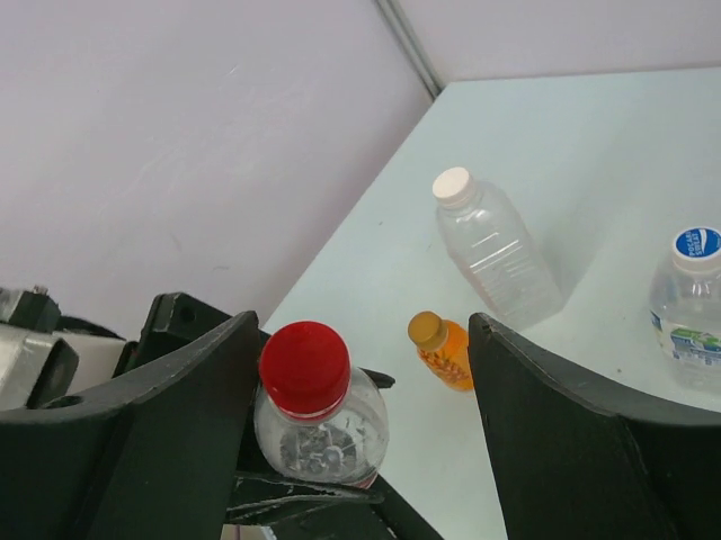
Input: Could you tell me whether the red cap would fit into a gap 5 cm wide?
Output: yes
Input: Taking depth into account, what's the distance between the small bottle at (684, 326) and the red cap at (304, 366) (centimeters)?
Output: Just about 30.5 cm.
Input: In this image, which is closer: the small bottle or the red cap?
Output: the red cap
